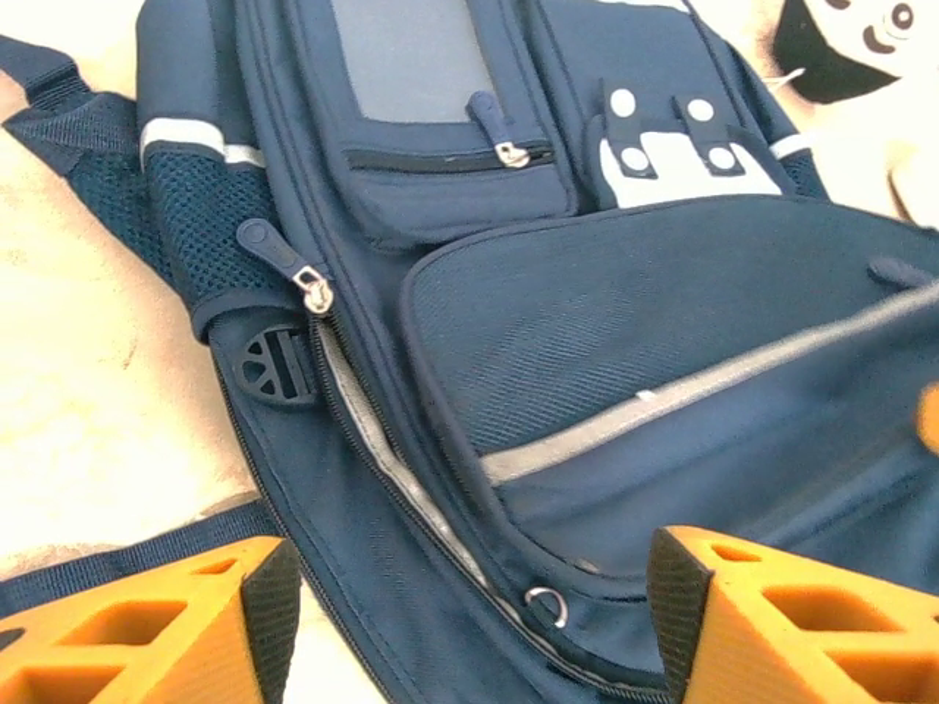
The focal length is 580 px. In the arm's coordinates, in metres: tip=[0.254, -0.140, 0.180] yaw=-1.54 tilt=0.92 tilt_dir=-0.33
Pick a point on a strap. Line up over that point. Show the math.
Strap: pixel (37, 587)
Where the gripper would land: (330, 572)
Error right in the image ≈ -0.091 m
Error up in the image ≈ -0.005 m
Image right, in the arm's axes = (cos(yaw), sin(yaw)) = (cos(-1.54), sin(-1.54)) = (0.031, -1.000)
Image up, in the arm's axes = (-sin(yaw), cos(yaw)) = (1.000, 0.031)
Move = error right * image right + error up * image up = -0.091 * (0.031, -1.000) + (-0.005) * (1.000, 0.031) = (-0.008, 0.091) m
New position = tip + move = (0.254, -0.140) + (-0.008, 0.091) = (0.246, -0.049) m
Length of the move = sqrt((-0.008)^2 + 0.091^2) = 0.091 m
Lined up already (within 0.02 m)? 0.091 >= 0.02, so no
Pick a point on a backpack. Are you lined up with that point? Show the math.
Backpack: pixel (530, 289)
Where the gripper would land: (330, 572)
Error right in the image ≈ 0.059 m
Error up in the image ≈ 0.101 m
Image right, in the arm's axes = (cos(yaw), sin(yaw)) = (cos(-1.54), sin(-1.54)) = (0.031, -1.000)
Image up, in the arm's axes = (-sin(yaw), cos(yaw)) = (1.000, 0.031)
Move = error right * image right + error up * image up = 0.059 * (0.031, -1.000) + 0.101 * (1.000, 0.031) = (0.103, -0.056) m
New position = tip + move = (0.254, -0.140) + (0.103, -0.056) = (0.357, -0.196) m
Length of the move = sqrt(0.103^2 + (-0.056)^2) = 0.117 m
Lined up (within 0.02 m)? 0.117 >= 0.02, so no
